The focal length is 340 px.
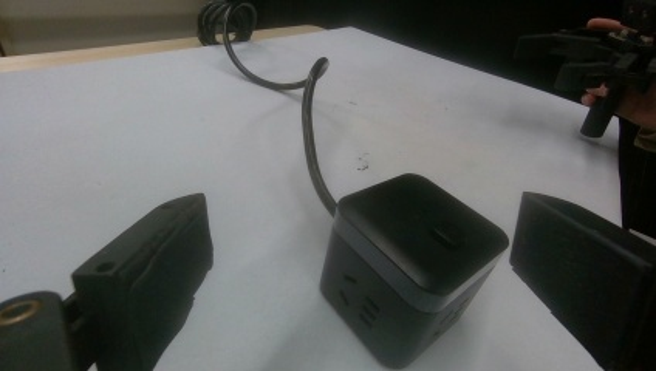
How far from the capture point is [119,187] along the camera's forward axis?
21.1 centimetres

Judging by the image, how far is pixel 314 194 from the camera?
0.787 ft

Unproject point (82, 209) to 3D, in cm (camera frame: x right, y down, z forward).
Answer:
(-14.0, 1.4, 19.1)

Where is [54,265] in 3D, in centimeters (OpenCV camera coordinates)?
(-13.1, 3.9, 16.0)

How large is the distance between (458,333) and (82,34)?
1674 millimetres

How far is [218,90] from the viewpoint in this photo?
348mm

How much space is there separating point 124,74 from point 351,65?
0.293m

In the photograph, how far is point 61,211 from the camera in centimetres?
18.7

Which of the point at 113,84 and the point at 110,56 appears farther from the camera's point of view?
the point at 110,56

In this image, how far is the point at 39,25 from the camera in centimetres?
119.5

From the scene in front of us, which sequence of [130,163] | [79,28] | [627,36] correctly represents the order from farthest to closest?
[79,28], [627,36], [130,163]

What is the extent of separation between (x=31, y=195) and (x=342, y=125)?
241 millimetres

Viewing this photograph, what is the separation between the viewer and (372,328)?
0.481 ft

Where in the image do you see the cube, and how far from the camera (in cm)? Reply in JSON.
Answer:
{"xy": [415, 268], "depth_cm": 12.2}

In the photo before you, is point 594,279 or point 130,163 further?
point 130,163

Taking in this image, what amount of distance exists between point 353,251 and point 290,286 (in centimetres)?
5.3

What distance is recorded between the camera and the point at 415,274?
12.0 cm

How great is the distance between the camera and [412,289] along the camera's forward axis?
0.121 m
